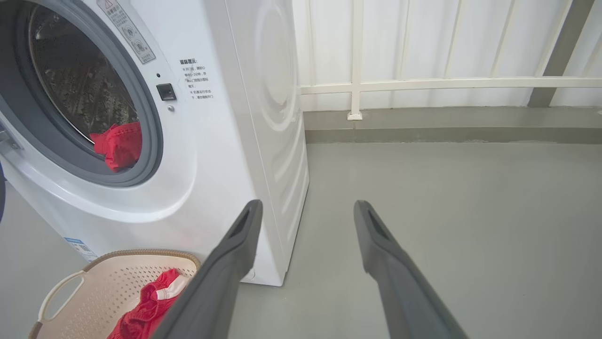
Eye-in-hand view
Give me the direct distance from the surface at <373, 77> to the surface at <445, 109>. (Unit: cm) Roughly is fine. They're about 40 cm apart.
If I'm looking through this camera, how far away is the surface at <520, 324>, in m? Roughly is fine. 0.40 m, roughly.
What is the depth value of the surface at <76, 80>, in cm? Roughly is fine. I'd say 50 cm.
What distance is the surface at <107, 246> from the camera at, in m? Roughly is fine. Close to 0.55 m.
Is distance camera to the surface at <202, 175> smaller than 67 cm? Yes.
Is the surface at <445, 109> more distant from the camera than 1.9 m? No.
